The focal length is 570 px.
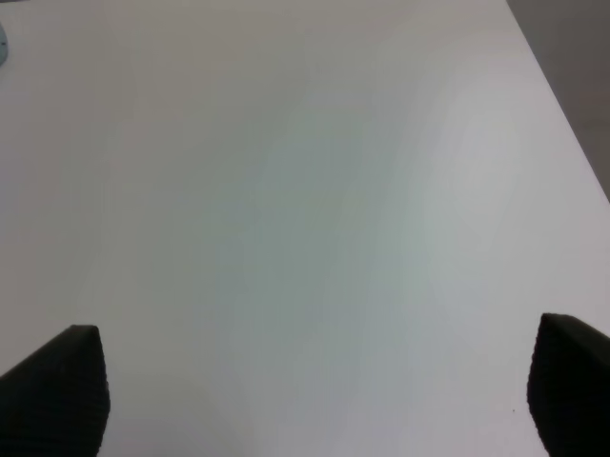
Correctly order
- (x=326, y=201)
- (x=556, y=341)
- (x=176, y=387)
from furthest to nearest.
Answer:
(x=326, y=201) > (x=176, y=387) > (x=556, y=341)

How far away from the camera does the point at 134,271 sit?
40.8cm

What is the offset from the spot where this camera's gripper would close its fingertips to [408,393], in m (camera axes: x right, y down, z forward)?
(0.062, 0.071, 0.244)

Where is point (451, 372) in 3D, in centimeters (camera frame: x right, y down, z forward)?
(9.5, 9.1, 37.2)

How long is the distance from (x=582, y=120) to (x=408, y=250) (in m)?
0.618

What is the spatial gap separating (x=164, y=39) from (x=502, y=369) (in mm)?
424

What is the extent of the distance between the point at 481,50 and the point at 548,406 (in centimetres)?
50.3

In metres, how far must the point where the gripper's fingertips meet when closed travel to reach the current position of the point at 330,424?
0.248

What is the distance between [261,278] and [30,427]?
1.053 feet

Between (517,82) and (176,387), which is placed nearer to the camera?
(176,387)

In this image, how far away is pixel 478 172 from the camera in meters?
0.470

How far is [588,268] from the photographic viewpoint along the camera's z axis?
418 millimetres

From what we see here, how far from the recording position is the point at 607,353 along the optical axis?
0.328ft

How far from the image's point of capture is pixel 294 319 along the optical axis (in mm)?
390

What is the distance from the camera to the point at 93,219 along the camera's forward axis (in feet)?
1.419

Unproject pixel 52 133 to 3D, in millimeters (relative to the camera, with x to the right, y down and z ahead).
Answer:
(-208, -82, 483)

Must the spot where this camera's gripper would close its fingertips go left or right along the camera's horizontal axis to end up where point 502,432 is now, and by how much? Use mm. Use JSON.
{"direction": "right", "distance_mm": 116}

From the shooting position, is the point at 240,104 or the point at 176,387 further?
the point at 240,104

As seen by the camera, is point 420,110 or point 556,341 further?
point 420,110

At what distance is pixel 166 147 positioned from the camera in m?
0.477

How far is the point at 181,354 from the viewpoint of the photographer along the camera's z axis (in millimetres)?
374

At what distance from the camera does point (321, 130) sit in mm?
492

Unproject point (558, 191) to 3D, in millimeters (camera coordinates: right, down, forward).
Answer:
(202, -32, 458)

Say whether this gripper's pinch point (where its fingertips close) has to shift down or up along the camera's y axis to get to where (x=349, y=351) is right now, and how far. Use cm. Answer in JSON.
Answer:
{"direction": "down", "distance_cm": 4.8}

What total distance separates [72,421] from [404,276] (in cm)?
33.0

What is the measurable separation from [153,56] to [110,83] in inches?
2.00

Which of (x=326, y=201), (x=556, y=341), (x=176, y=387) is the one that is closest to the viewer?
(x=556, y=341)
